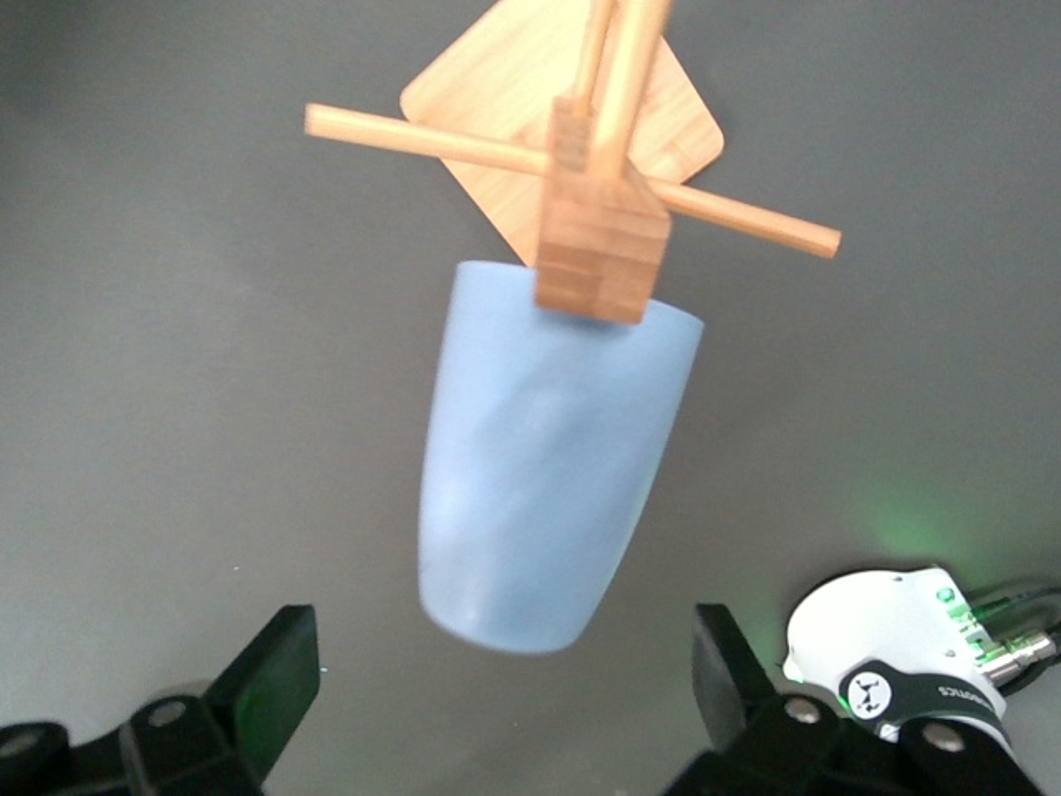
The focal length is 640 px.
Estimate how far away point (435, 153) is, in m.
0.225
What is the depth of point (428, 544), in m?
0.191
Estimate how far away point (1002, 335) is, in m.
0.494
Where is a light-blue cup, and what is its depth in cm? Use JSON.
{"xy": [554, 410], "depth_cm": 16.8}
